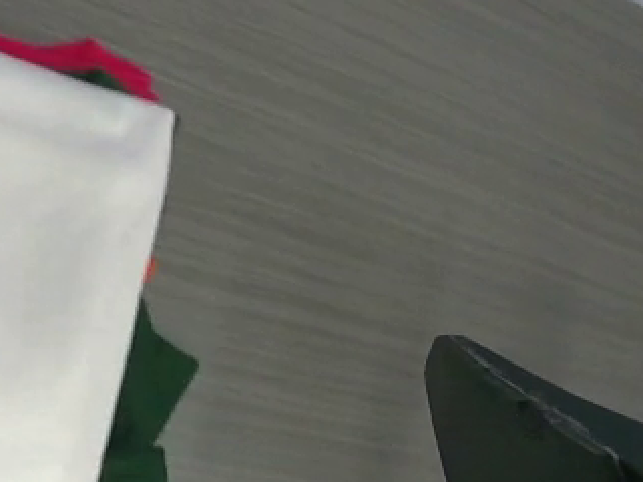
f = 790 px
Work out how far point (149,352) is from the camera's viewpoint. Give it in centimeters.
41.9 centimetres.
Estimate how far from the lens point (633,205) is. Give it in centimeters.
64.4 centimetres.
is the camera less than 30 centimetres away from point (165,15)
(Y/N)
N.
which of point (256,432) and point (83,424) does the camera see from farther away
Point (256,432).
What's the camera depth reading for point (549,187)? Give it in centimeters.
59.6 centimetres.
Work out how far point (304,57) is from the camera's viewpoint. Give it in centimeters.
49.3 centimetres.
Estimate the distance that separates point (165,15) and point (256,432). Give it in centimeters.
24.5 centimetres.
